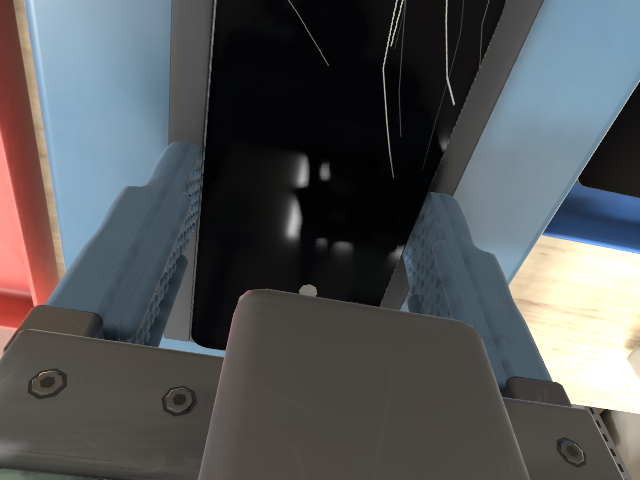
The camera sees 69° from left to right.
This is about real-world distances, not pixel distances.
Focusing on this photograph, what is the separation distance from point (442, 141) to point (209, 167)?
0.073m

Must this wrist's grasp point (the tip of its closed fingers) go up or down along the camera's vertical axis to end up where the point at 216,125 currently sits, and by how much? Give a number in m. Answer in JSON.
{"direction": "up", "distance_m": 0.022}

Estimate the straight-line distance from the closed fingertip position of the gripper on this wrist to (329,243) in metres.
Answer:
0.017

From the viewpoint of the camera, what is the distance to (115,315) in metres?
0.087

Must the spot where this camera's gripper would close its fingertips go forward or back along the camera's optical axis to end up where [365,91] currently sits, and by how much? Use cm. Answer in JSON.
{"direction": "back", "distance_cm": 2.5}

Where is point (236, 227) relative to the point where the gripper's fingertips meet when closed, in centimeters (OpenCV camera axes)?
(-2.6, 0.8, 0.4)

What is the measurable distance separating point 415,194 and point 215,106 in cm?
6.9

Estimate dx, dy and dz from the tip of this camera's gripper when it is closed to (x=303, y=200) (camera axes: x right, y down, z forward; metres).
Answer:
(-0.002, -0.001, -0.003)

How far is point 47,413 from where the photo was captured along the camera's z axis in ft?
0.198

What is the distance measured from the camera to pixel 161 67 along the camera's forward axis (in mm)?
144

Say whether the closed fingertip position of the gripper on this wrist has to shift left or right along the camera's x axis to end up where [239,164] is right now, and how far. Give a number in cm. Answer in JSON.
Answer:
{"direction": "left", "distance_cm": 2.2}

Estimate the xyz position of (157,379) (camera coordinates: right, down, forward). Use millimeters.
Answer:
(-24, 20, 68)

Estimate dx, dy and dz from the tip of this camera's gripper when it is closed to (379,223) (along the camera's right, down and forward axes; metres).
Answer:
(0.024, 0.007, 0.002)

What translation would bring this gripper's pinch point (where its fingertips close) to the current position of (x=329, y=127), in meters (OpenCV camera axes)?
(0.006, -0.021, -0.019)

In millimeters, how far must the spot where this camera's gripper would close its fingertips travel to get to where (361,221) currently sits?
18

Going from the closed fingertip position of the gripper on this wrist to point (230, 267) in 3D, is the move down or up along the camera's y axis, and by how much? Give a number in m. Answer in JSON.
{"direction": "down", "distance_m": 0.023}

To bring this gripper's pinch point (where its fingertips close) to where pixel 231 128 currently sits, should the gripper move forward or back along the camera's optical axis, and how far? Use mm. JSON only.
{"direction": "back", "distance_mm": 18}

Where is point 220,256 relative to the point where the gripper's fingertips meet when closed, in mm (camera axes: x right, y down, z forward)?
(-33, 18, 12)

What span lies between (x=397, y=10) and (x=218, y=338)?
0.142 meters

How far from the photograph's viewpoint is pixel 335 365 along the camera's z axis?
49mm
